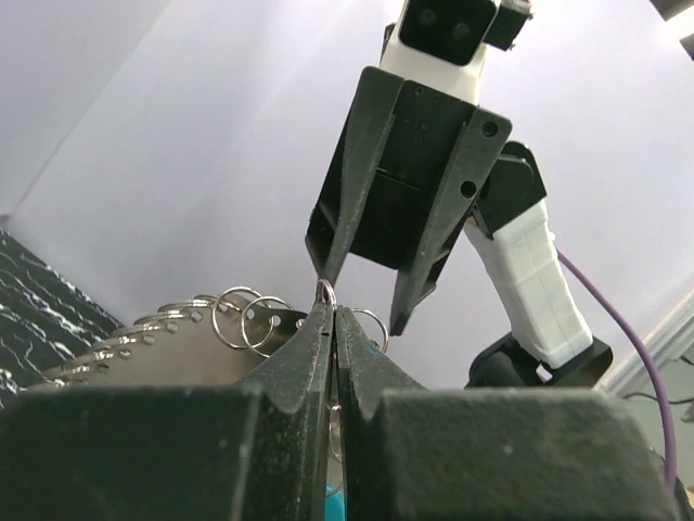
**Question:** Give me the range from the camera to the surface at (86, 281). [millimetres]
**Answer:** About 769 millimetres.

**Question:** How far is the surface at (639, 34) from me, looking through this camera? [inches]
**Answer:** Estimated at 26.5 inches.

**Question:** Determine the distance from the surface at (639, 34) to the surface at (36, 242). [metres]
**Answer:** About 1.094 metres, straight-line.

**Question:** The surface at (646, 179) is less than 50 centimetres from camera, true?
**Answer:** No

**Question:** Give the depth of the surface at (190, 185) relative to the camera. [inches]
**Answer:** Approximately 29.3 inches.

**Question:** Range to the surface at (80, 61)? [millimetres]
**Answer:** 659 millimetres or so.

